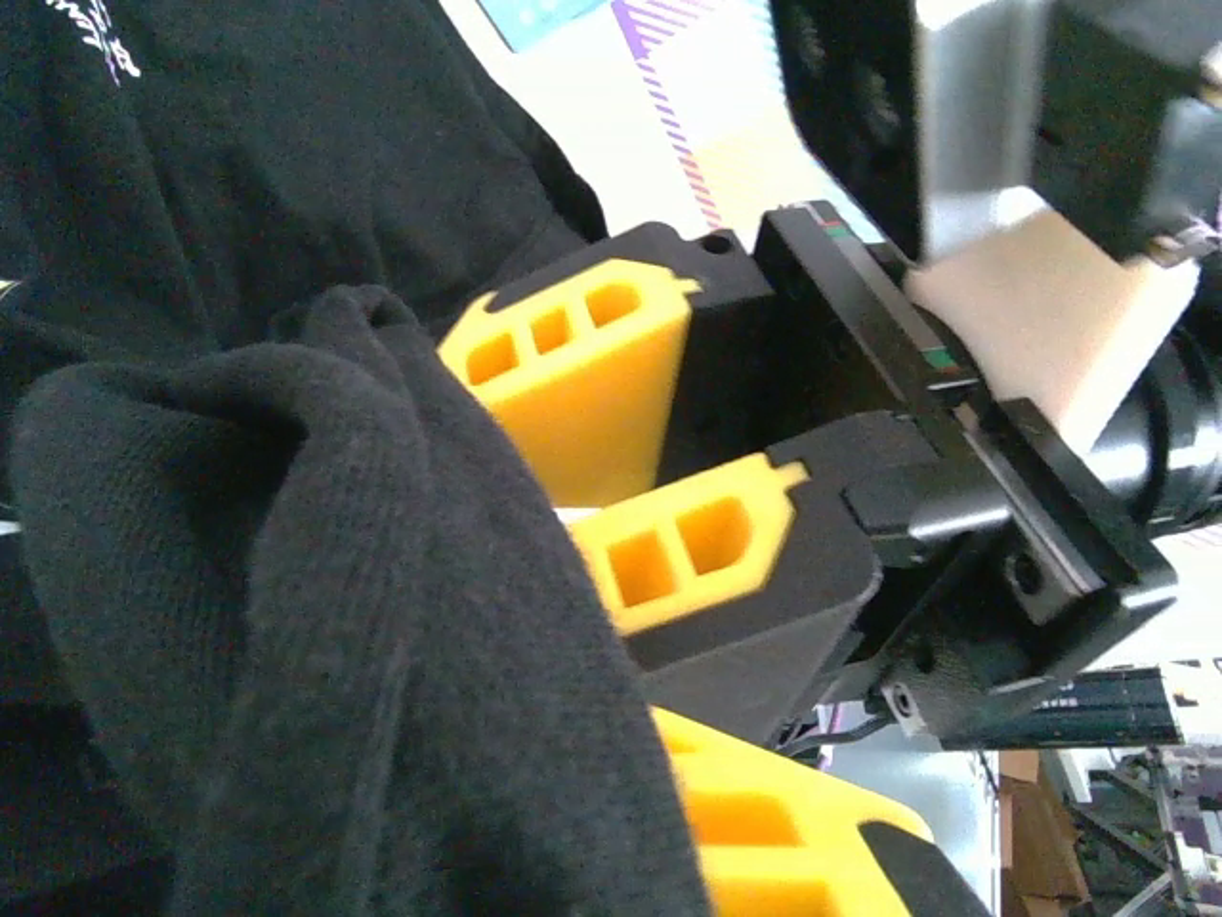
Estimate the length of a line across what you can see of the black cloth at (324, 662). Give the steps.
Physical span ≈ 4.5 cm
Opposite edges: (99, 745), (583, 567)
Span in the image = √((583 − 99)² + (745 − 567)²) = 516 px
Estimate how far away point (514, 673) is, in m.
0.062
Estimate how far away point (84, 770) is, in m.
0.168
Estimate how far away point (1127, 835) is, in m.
3.333
